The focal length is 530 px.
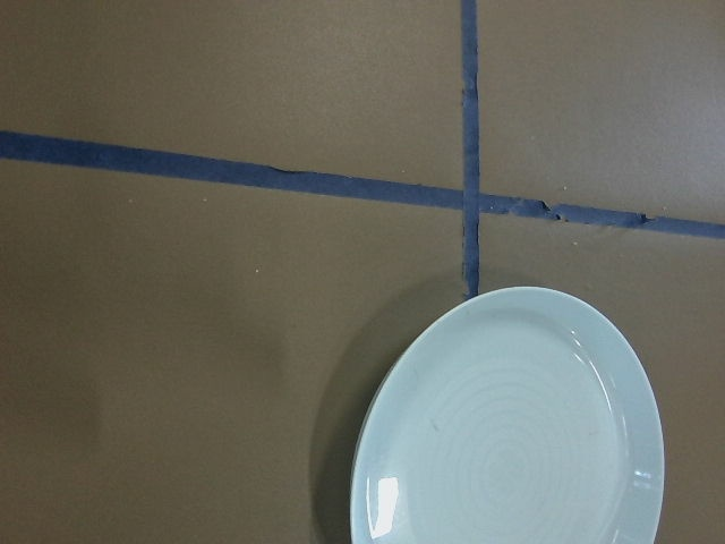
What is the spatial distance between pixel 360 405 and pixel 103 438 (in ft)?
0.344

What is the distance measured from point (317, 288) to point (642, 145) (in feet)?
0.748

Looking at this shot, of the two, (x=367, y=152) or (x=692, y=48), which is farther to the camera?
(x=692, y=48)

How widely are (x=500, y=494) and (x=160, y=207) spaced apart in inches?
8.22

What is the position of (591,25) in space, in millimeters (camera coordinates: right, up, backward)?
(135, 147, -310)

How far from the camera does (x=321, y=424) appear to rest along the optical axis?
23.1cm

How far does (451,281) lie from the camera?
26.2cm

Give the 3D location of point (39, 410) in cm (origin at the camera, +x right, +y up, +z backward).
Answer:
(-11.6, -4.9, -18.9)

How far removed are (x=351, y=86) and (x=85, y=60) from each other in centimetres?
11.0

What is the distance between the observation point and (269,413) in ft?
0.729

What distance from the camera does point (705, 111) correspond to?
1.146 feet

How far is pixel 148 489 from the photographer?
202 millimetres

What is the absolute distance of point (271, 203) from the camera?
22.7 centimetres

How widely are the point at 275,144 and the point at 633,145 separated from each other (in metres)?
0.223

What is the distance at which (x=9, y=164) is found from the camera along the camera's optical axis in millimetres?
189

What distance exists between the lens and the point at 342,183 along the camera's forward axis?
0.791 ft

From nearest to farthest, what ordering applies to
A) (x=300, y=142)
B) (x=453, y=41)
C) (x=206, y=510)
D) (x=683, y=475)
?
(x=206, y=510)
(x=300, y=142)
(x=453, y=41)
(x=683, y=475)

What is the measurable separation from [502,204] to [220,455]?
7.19 inches

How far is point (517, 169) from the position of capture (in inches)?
11.13

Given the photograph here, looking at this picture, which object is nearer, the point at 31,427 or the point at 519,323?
the point at 31,427

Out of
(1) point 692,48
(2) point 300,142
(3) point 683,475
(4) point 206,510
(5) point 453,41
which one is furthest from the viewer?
(1) point 692,48

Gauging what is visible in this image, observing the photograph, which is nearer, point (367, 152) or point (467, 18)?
point (367, 152)

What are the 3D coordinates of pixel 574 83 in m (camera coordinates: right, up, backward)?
(0.122, 0.110, -0.302)
